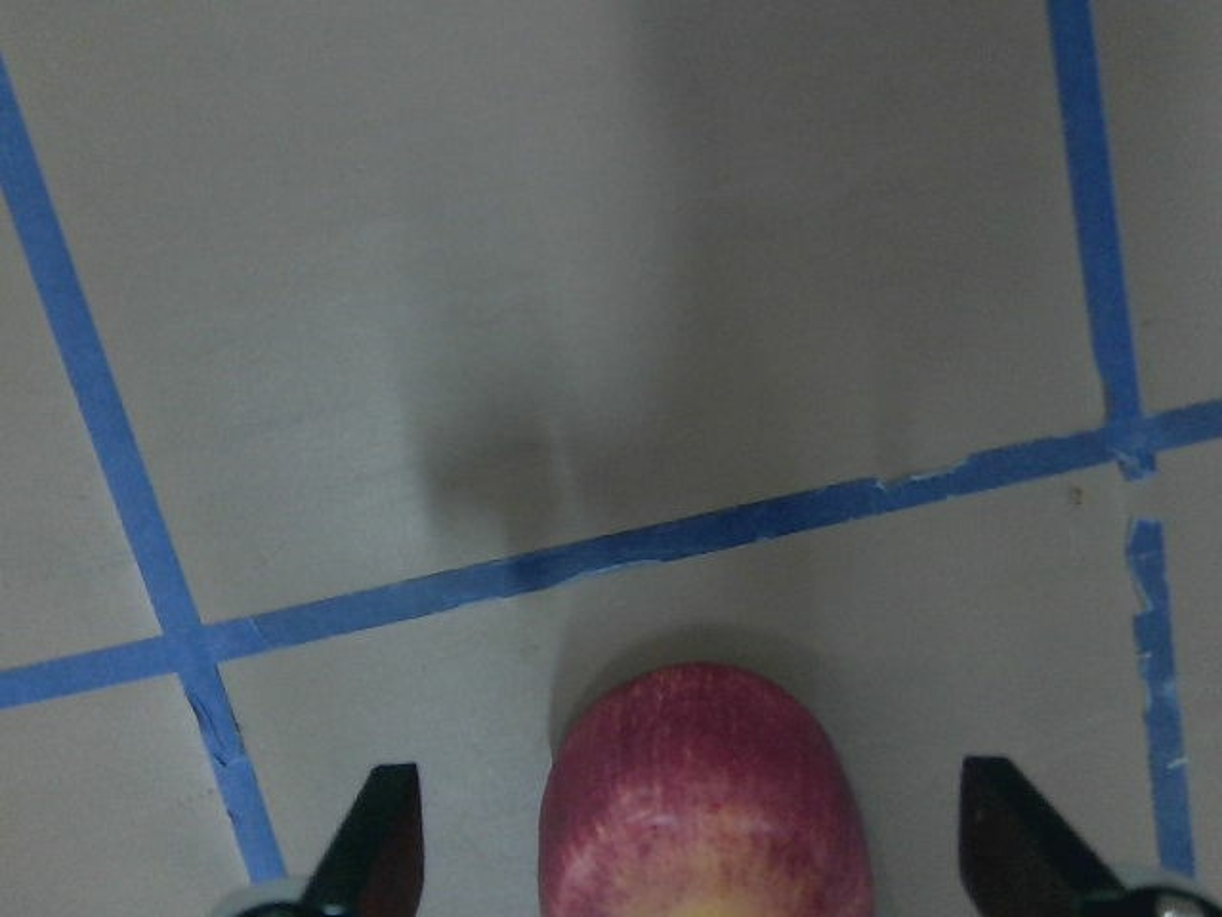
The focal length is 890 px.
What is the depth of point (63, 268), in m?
0.203
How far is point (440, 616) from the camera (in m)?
0.223
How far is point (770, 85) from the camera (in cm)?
20.0
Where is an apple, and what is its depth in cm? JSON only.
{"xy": [697, 797], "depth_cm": 17.5}
